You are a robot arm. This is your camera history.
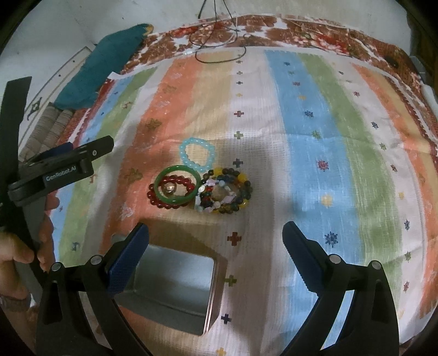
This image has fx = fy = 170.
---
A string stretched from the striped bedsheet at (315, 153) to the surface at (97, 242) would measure 0.410 meters.
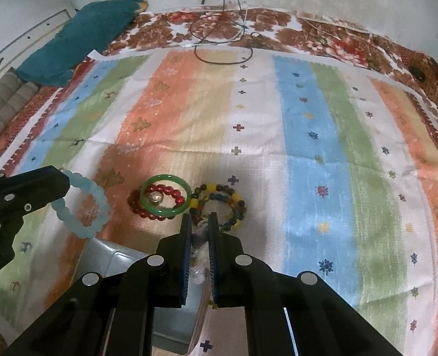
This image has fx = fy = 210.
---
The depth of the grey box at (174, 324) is 0.198 meters.
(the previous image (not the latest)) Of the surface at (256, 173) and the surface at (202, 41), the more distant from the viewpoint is the surface at (202, 41).
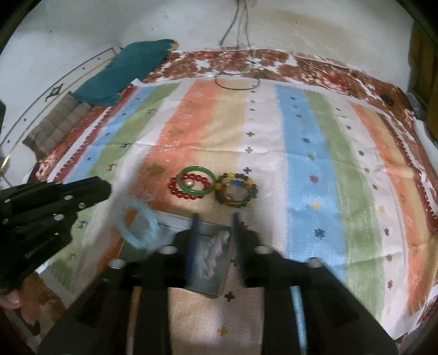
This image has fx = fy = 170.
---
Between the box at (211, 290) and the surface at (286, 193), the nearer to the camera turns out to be the box at (211, 290).
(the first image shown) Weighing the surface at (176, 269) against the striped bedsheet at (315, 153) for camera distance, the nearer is the surface at (176, 269).
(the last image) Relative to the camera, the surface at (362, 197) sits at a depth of 0.261 meters.
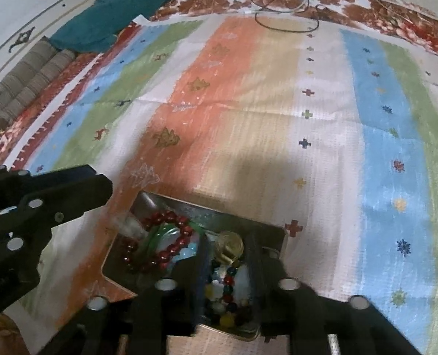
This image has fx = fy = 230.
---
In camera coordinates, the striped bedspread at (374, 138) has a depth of 0.265 meters.
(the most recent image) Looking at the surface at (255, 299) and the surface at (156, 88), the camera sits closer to the surface at (255, 299).
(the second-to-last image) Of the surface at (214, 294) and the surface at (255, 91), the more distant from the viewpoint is the surface at (255, 91).
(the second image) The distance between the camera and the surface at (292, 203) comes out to 0.283 meters.
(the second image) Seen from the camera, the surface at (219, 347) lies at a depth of 0.180 meters.
